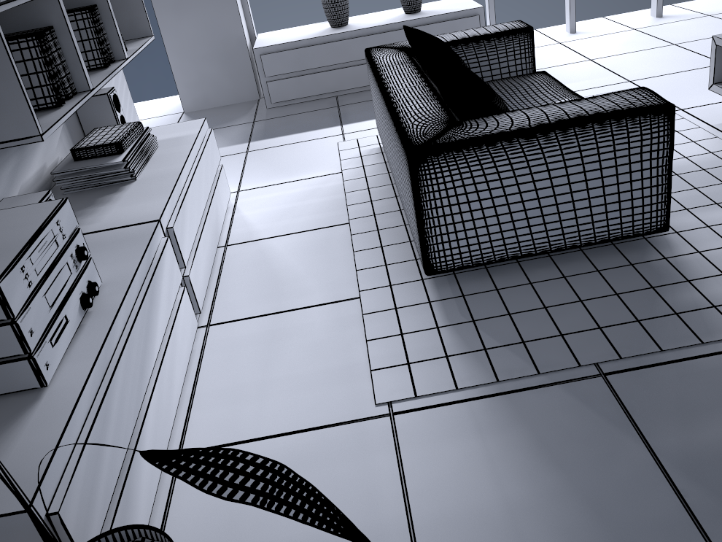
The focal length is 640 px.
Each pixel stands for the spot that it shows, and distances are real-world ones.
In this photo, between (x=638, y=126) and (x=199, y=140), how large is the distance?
6.06 feet

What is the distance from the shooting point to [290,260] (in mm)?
2681

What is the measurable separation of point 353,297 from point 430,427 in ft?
2.31

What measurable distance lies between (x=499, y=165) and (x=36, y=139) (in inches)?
58.0

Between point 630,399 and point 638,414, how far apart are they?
6 centimetres

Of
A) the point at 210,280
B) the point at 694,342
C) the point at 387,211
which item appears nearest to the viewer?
the point at 694,342

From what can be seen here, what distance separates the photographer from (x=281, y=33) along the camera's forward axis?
4.75 metres

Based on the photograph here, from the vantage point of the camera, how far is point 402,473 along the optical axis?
66.2 inches

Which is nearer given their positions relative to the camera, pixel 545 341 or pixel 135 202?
pixel 545 341

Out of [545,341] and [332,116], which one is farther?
[332,116]

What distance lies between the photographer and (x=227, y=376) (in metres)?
2.11

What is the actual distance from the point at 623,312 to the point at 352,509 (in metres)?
1.05

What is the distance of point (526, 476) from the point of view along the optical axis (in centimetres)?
161

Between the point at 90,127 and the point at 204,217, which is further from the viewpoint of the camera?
the point at 90,127

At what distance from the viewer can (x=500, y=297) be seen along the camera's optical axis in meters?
2.22

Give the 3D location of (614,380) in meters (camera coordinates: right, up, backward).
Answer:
(0.70, -0.30, -1.82)

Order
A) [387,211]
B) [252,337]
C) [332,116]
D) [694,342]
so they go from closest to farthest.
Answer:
[694,342] < [252,337] < [387,211] < [332,116]

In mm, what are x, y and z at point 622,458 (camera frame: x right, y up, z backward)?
(629, -448, -1603)

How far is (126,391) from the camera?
161 cm

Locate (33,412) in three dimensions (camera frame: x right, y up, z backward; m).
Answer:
(-0.69, -0.30, -1.40)

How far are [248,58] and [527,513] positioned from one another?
4079mm

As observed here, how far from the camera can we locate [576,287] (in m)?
2.20

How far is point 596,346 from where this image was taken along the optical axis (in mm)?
1941
